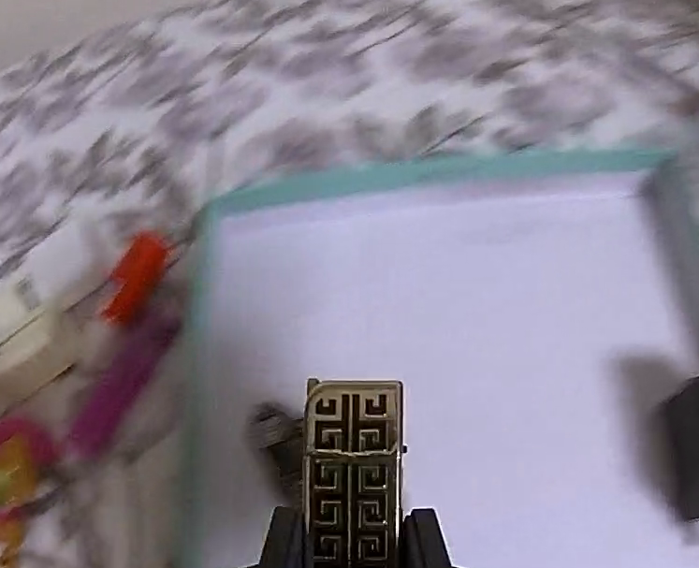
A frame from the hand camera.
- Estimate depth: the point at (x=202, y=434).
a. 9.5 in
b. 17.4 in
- a. 9.5 in
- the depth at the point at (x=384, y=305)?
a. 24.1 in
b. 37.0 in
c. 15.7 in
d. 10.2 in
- d. 10.2 in
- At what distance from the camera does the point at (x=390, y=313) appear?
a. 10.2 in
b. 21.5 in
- a. 10.2 in
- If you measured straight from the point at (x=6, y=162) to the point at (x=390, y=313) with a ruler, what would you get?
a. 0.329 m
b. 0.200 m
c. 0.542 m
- a. 0.329 m
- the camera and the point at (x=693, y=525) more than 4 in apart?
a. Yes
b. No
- a. Yes
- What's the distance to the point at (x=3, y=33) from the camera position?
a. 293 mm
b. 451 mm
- b. 451 mm
